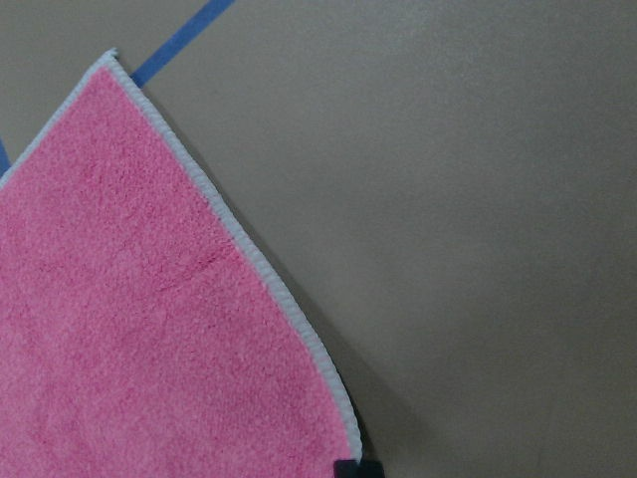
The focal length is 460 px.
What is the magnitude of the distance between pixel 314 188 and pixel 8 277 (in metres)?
0.182

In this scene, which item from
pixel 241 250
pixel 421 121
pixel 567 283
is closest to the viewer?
pixel 567 283

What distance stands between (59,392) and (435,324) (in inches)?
7.33

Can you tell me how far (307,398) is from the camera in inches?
7.02

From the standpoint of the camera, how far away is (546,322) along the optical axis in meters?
0.153

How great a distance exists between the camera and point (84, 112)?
0.241 m

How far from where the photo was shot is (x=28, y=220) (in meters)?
0.247

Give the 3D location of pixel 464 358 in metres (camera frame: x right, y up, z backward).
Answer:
(0.051, -0.042, -0.161)

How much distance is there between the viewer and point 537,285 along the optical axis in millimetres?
155

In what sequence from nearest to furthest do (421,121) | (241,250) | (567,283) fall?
(567,283)
(421,121)
(241,250)

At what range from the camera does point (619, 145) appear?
0.493ft

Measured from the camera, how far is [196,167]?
0.690 feet

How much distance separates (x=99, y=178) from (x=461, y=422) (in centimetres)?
19.9

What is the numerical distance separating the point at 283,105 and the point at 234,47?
40 millimetres

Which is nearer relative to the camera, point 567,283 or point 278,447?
point 567,283

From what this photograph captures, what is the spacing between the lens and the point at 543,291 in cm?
15.4

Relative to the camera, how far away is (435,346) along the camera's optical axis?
0.542 feet

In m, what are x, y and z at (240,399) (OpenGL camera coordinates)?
(-0.032, -0.067, -0.188)

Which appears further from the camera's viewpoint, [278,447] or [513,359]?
[278,447]

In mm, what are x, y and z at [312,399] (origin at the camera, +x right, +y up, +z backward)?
(-3, -63, -177)

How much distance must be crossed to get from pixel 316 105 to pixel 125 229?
109mm

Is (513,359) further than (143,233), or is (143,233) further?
(143,233)

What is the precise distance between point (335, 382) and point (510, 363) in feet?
0.205
